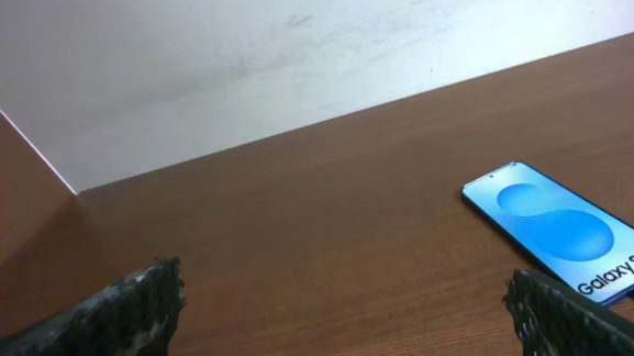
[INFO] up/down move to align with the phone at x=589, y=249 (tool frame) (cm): 10.5 down
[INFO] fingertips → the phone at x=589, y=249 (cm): 24.7
